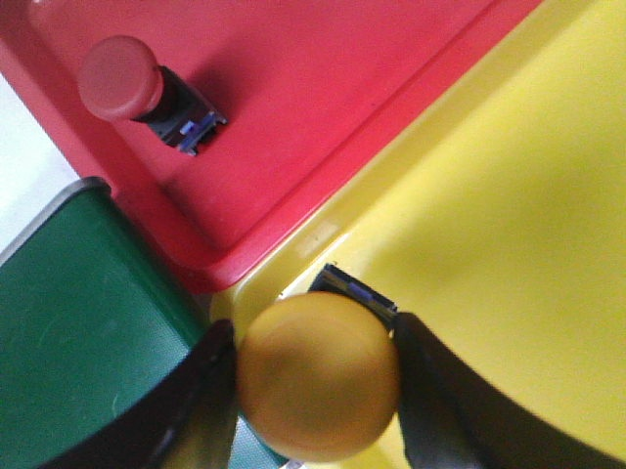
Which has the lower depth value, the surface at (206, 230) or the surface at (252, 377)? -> The surface at (252, 377)
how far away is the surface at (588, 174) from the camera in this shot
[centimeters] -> 23.6 centimeters
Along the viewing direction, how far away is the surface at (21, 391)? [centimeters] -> 21.9 centimeters
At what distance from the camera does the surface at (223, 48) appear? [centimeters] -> 28.5 centimeters
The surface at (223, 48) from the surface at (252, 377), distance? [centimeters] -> 23.2 centimeters
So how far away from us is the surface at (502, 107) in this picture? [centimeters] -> 24.7 centimeters
